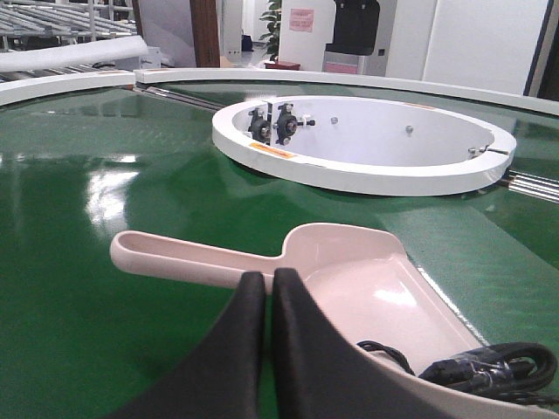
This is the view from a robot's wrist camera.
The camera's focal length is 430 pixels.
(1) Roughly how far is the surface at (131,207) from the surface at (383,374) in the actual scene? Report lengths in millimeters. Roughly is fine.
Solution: Roughly 509 millimetres.
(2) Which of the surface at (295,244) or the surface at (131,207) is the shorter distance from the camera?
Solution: The surface at (295,244).
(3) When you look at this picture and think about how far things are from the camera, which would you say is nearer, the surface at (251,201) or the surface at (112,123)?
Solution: The surface at (251,201).
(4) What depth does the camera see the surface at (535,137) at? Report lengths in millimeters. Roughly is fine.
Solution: Roughly 1040 millimetres.
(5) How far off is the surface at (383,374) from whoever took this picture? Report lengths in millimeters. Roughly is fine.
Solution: Roughly 69 millimetres.
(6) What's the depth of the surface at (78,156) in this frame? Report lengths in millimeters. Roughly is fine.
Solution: Roughly 698 millimetres.
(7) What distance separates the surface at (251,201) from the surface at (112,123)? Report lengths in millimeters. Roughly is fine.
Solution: Roughly 469 millimetres.
